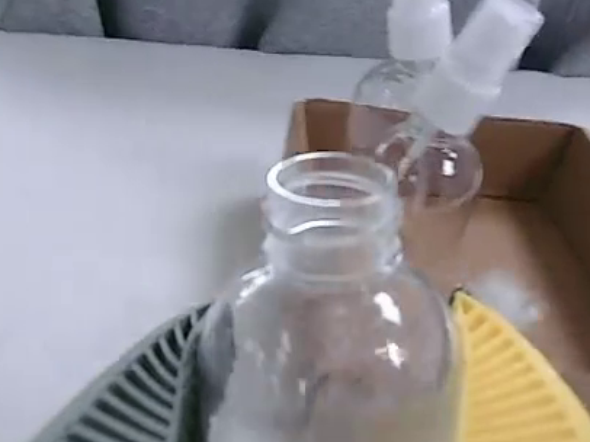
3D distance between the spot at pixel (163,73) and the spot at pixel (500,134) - 0.204 meters
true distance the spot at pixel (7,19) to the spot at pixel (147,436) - 0.359 meters
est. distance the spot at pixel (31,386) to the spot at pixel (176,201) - 0.109 meters
